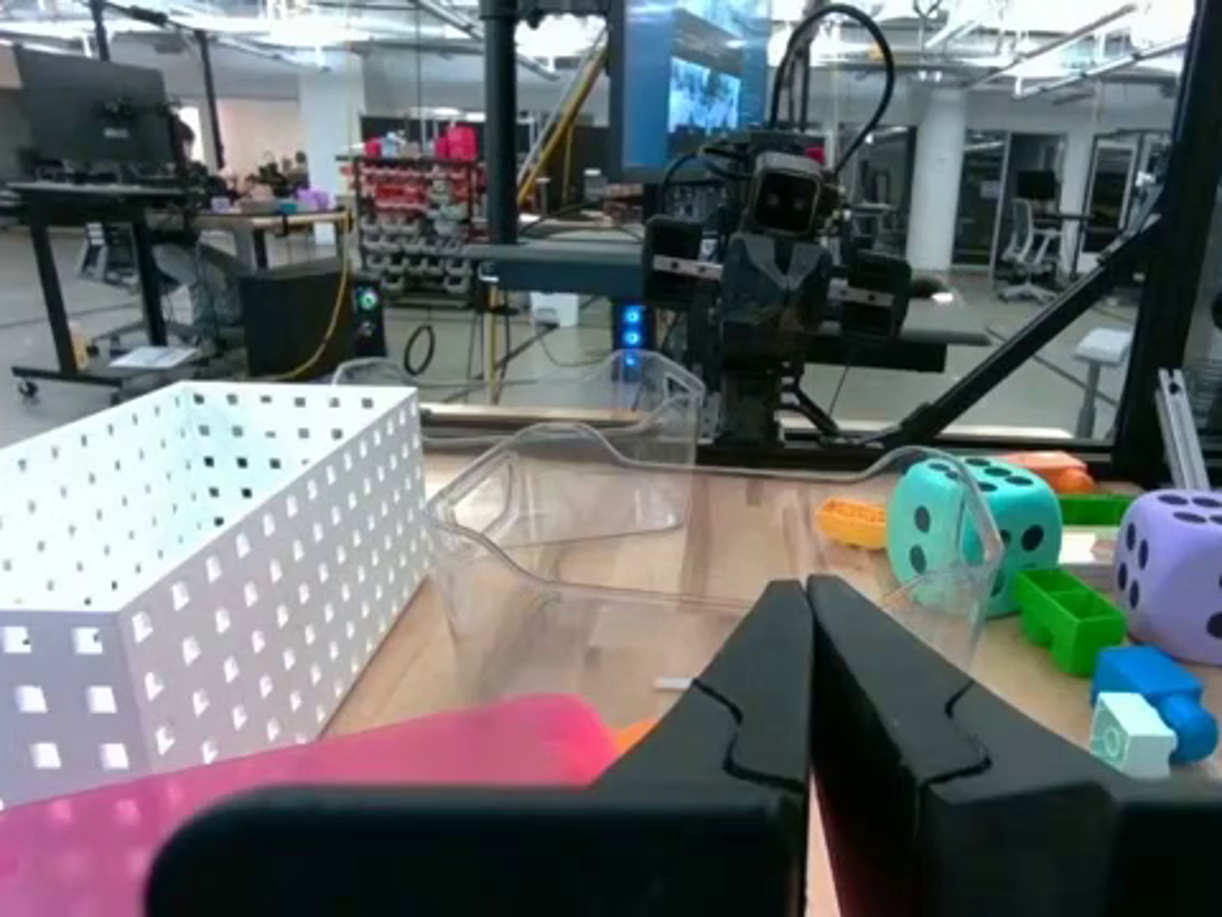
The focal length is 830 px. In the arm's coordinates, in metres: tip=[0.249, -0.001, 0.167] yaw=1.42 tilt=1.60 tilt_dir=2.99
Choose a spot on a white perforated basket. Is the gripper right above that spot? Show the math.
White perforated basket: pixel (70, 650)
Where the gripper would land: below the picture
Offset right in the picture ≈ -0.201 m
Offset up in the picture ≈ 0.111 m
Picture right, in the arm's axes = (cos(yaw), sin(yaw)) = (cos(1.42), sin(1.42)) = (0.150, 0.989)
Picture up, in the arm's axes = (-sin(yaw), cos(yaw)) = (-0.989, 0.150)
Move = offset right × picture right + offset up × picture up = -0.201 × (0.150, 0.989) + 0.111 × (-0.989, 0.150) = (-0.140, -0.182) m
Target = tip + move = (0.249, -0.001) + (-0.140, -0.182) = (0.109, -0.183) m
Length of the move = √((-0.140)² + (-0.182)²) = 0.230 m
Lined up (within 0.02 m)? 0.230 ≥ 0.02, so no
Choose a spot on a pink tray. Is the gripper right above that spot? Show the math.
Pink tray: pixel (52, 857)
Where the gripper would land: below the picture
Offset right in the picture ≈ -0.208 m
Offset up in the picture ≈ 0.095 m
Picture right, in the arm's axes = (cos(yaw), sin(yaw)) = (cos(1.42), sin(1.42)) = (0.150, 0.989)
Picture up, in the arm's axes = (-sin(yaw), cos(yaw)) = (-0.989, 0.150)
Move = offset right × picture right + offset up × picture up = -0.208 × (0.150, 0.989) + 0.095 × (-0.989, 0.150) = (-0.125, -0.191) m
Target = tip + move = (0.249, -0.001) + (-0.125, -0.191) = (0.124, -0.192) m
Length of the move = √((-0.125)² + (-0.191)²) = 0.228 m
Lined up (within 0.02 m)? 0.228 ≥ 0.02, so no
